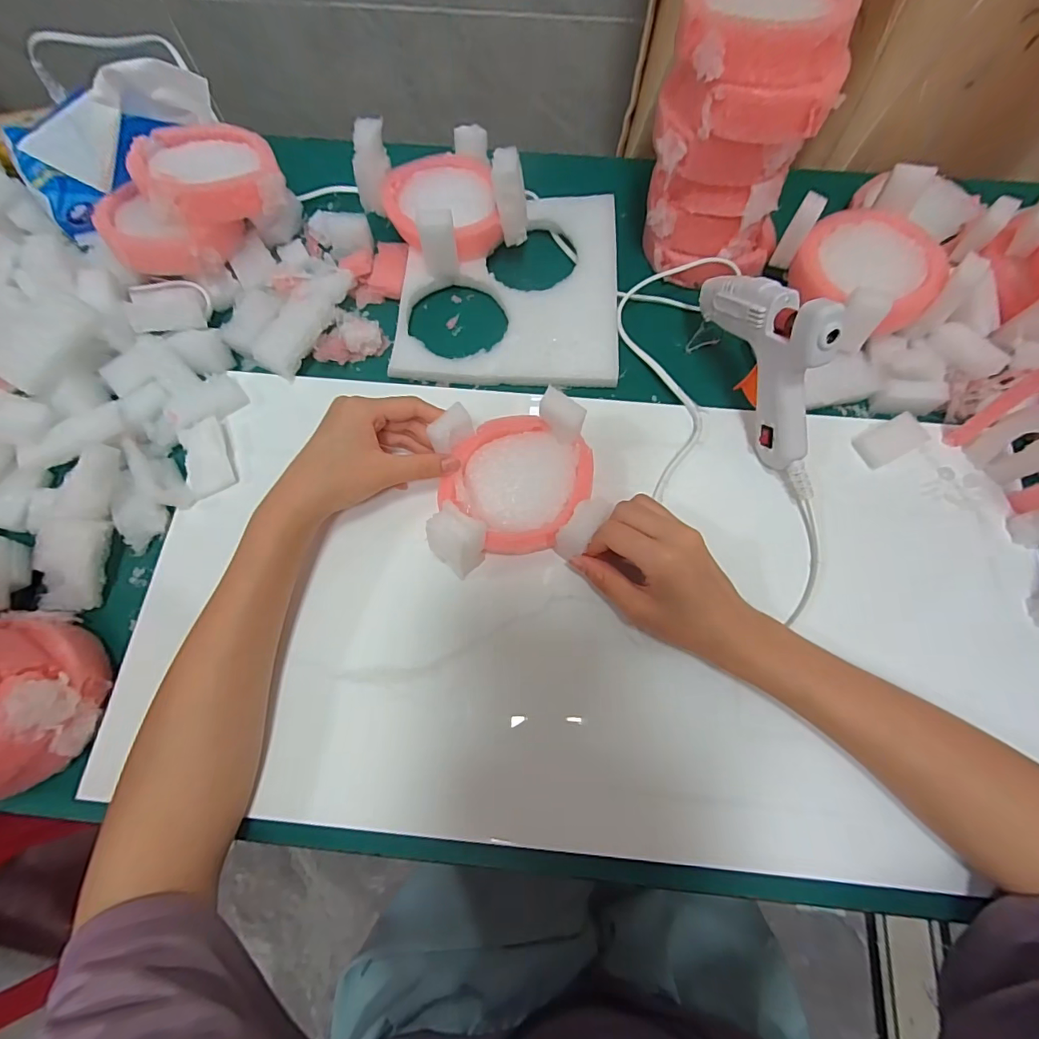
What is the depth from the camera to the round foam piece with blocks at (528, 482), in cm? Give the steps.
Edges: (459, 403), (459, 578)
Physical size parallel to the image plane ~ 11.3 cm
Size in pixels = 578 - 403 = 175 px
Focal length ~ 480 px
Depth = focal length * physical size / size in pixels = 480 * 11.3 / 175 = 31.0 cm
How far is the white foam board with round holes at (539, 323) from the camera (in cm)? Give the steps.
Edges: (401, 292), (616, 292)
Physical size parallel to the image plane ~ 17.9 cm
Size in pixels = 616 - 401 = 215 px
Depth = focal length * physical size / size in pixels = 480 * 17.9 / 215 = 40.0 cm
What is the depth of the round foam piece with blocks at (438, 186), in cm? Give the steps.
Edges: (356, 185), (524, 185)
Physical size parallel to the image plane ~ 13.8 cm
Size in pixels = 524 - 356 = 168 px
Depth = focal length * physical size / size in pixels = 480 * 13.8 / 168 = 39.4 cm
